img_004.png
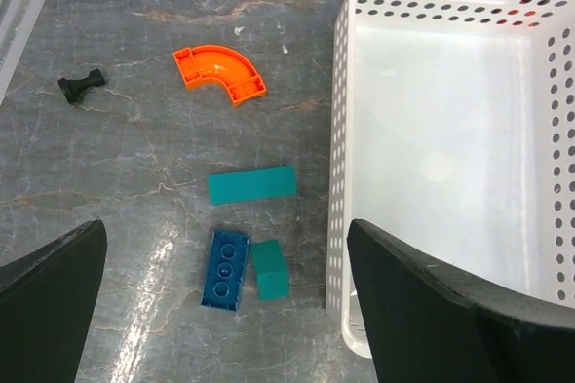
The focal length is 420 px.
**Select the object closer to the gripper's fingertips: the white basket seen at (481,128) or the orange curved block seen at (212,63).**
the orange curved block

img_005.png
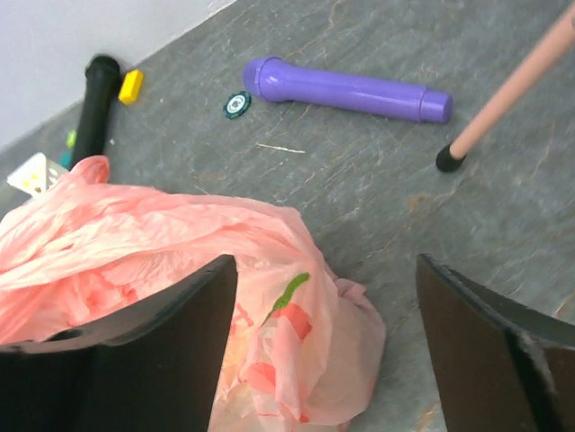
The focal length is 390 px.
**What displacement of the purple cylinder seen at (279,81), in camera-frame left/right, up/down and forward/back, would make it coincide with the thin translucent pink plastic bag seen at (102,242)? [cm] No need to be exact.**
left: 5 cm, then down: 15 cm, then back: 24 cm

